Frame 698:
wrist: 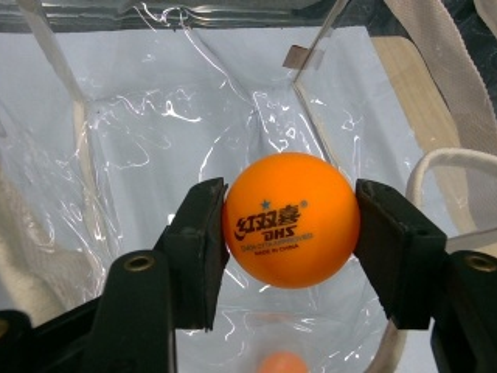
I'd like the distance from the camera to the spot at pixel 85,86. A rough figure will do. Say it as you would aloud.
thirty-one centimetres
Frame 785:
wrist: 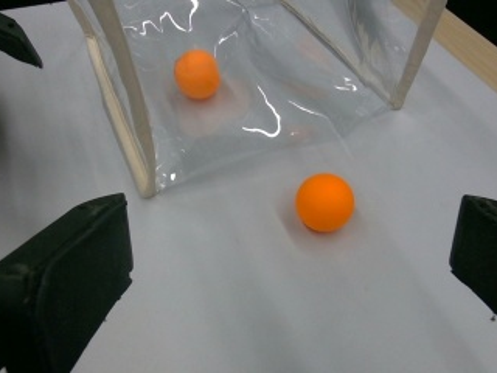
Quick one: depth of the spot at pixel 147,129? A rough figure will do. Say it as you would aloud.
nineteen centimetres
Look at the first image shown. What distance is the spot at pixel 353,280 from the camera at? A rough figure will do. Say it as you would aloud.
thirty centimetres
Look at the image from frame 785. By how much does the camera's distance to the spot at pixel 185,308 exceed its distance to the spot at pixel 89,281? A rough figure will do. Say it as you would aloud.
fourteen centimetres
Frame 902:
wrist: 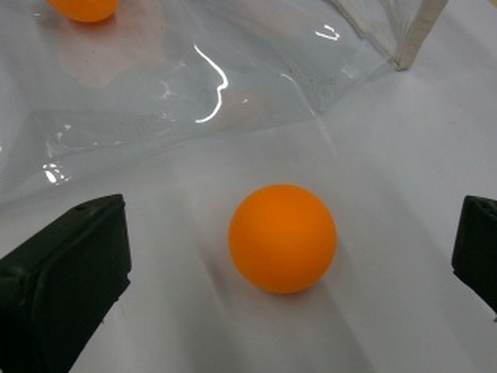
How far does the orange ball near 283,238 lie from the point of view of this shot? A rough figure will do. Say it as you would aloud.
eleven centimetres
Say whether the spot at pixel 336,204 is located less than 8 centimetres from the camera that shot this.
no
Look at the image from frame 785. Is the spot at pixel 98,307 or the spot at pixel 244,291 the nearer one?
the spot at pixel 98,307
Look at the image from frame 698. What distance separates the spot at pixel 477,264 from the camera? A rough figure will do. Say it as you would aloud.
six centimetres
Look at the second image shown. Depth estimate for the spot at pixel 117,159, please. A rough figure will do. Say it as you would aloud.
twenty-seven centimetres
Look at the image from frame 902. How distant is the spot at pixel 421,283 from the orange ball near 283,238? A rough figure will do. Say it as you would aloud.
seven centimetres
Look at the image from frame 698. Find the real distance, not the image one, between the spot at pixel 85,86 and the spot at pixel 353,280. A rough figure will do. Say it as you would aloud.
thirty centimetres
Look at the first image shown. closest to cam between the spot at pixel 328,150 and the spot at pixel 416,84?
the spot at pixel 328,150
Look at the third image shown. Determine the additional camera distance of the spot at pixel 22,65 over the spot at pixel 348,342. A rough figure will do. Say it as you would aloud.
five centimetres
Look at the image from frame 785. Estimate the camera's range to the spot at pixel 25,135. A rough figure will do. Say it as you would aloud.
twenty-eight centimetres
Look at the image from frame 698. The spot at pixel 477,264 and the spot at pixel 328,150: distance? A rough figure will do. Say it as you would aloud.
twenty-nine centimetres
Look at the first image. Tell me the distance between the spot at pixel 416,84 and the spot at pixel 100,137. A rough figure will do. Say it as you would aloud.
thirty-seven centimetres
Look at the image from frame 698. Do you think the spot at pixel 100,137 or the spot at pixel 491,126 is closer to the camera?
the spot at pixel 491,126
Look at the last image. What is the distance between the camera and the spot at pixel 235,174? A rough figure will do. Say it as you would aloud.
sixteen centimetres
